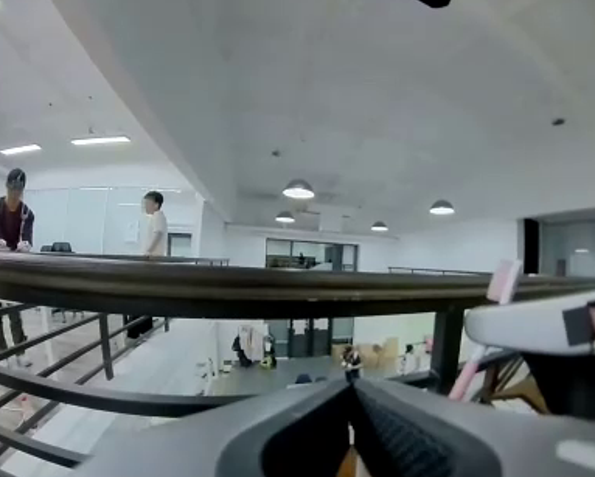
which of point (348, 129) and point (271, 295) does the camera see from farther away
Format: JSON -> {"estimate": "point (348, 129)"}
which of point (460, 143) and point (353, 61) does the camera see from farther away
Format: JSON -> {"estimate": "point (460, 143)"}
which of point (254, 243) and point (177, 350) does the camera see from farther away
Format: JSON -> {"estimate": "point (254, 243)"}
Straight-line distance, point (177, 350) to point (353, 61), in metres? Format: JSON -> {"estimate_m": 3.92}
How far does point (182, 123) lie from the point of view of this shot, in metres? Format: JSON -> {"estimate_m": 2.35}
